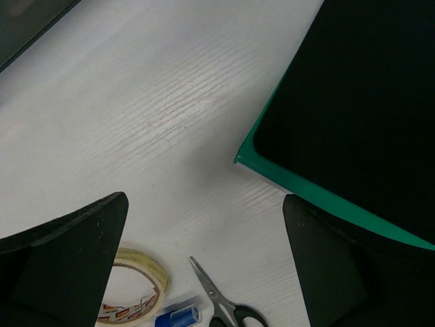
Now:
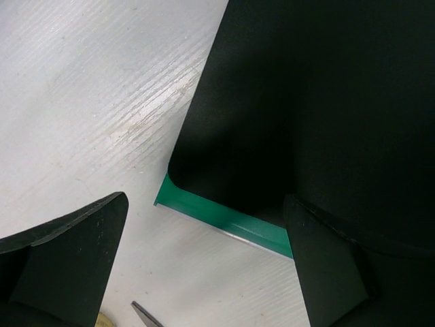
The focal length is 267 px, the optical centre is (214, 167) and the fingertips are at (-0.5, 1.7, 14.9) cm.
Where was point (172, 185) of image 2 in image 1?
[253, 151]
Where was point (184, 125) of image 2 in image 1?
[272, 101]
